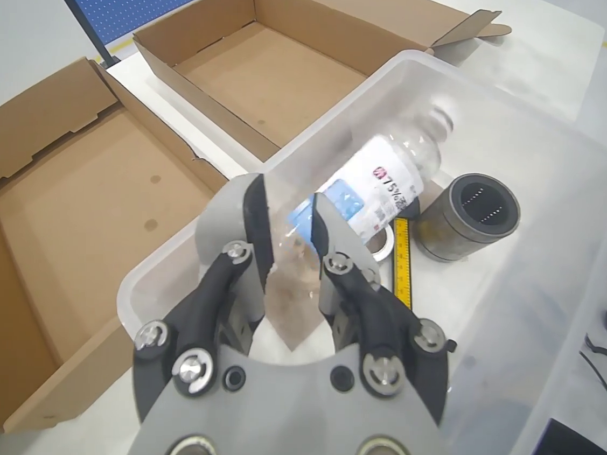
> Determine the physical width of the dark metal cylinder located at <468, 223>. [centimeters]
5.1 centimeters
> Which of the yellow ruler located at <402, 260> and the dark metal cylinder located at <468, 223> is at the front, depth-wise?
the dark metal cylinder
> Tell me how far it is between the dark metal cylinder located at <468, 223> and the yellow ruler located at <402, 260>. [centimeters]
7.1 centimeters
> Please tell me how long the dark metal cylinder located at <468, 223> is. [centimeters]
8.2 centimeters
